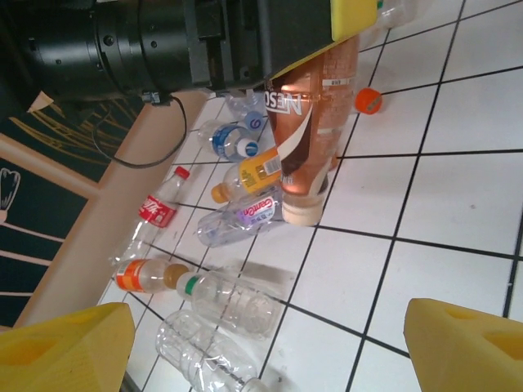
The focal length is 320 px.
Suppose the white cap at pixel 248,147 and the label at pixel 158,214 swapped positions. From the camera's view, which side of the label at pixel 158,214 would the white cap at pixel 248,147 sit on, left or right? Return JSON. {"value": "left"}
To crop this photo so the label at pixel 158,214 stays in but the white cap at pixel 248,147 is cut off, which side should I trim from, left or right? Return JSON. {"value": "right"}
